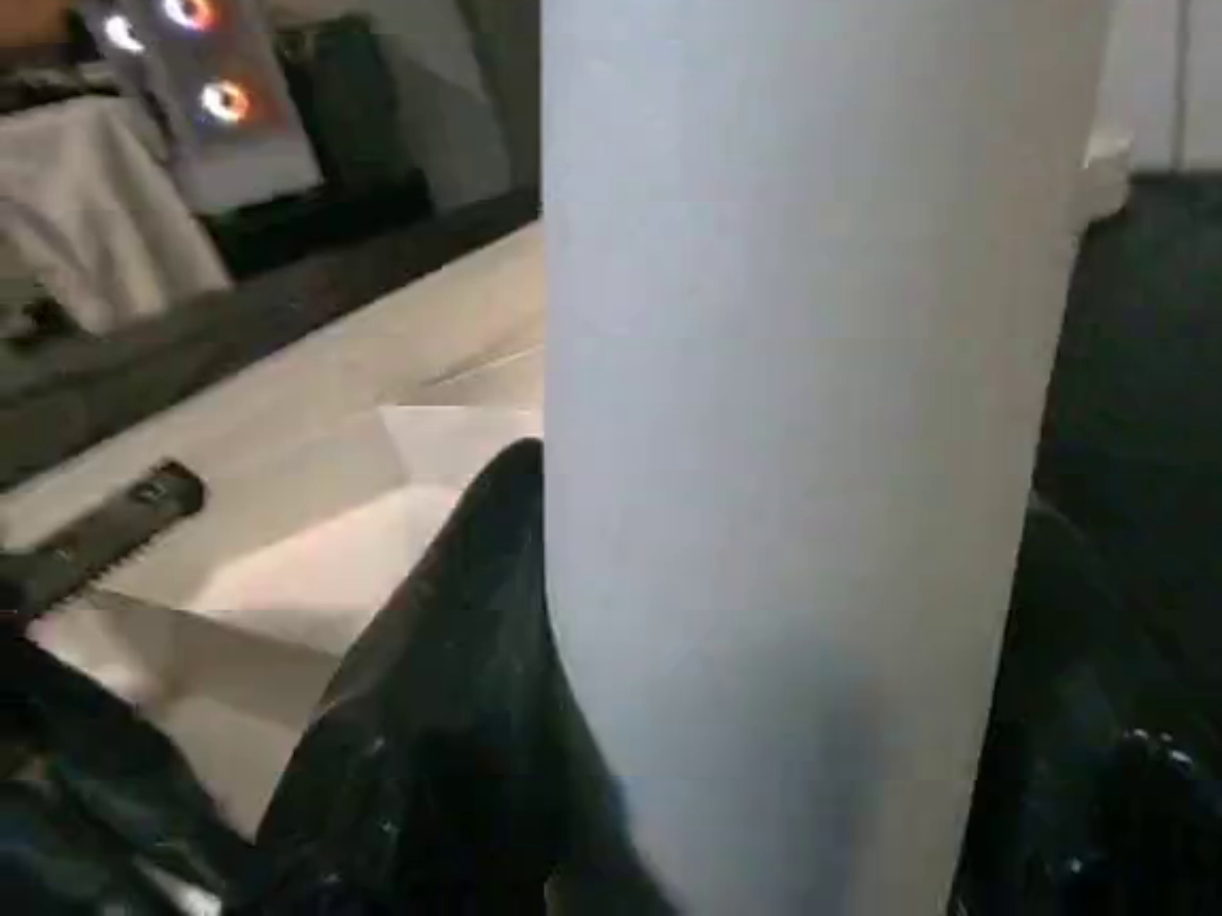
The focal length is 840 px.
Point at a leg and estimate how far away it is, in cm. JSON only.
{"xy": [829, 385], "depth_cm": 5.4}
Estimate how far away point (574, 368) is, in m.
0.062
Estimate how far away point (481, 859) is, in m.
0.062
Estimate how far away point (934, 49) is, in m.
0.047
